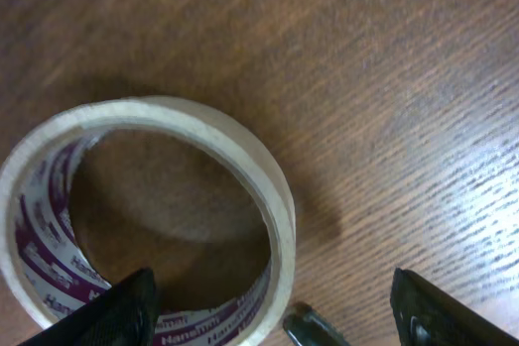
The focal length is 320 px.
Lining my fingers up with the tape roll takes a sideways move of 0.075 m left.
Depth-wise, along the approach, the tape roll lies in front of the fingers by 0.009 m.
